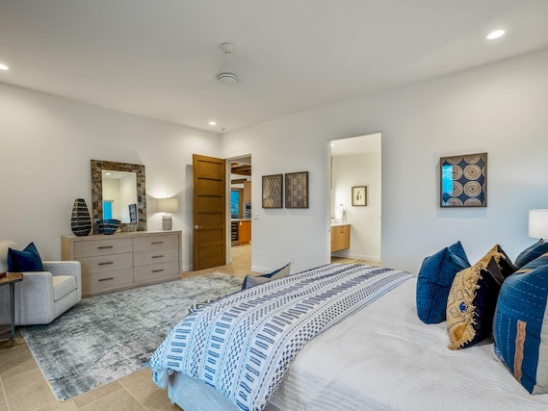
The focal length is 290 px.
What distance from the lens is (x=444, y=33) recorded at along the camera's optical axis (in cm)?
268

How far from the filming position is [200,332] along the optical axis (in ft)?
4.76

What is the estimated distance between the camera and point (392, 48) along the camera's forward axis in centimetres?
292

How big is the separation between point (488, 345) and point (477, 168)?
271 centimetres

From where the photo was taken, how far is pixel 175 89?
3827mm

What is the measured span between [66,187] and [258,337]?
13.8 ft

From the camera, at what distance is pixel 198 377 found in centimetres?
139

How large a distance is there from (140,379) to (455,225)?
3.58 m

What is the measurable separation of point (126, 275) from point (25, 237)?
1.38m

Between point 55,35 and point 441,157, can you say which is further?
point 441,157

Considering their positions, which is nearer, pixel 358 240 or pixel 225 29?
pixel 225 29

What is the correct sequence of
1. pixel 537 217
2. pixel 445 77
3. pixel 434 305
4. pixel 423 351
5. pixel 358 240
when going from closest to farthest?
pixel 423 351 → pixel 434 305 → pixel 537 217 → pixel 445 77 → pixel 358 240

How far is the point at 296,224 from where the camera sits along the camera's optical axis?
4.97m

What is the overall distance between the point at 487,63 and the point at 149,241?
5.02m

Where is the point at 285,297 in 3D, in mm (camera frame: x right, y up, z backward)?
(65, -537, -1673)

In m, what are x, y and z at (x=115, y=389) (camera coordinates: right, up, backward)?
(-1.09, -1.26, -1.92)

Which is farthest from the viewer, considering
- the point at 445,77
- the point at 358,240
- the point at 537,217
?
the point at 358,240

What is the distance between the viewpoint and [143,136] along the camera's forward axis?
499cm

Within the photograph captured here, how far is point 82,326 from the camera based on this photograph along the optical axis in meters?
2.88

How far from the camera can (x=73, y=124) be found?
13.7ft

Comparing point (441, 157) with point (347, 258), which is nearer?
point (441, 157)

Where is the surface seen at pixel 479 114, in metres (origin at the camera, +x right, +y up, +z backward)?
(2.32, 1.04, -3.34)

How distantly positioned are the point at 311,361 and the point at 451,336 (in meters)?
0.62
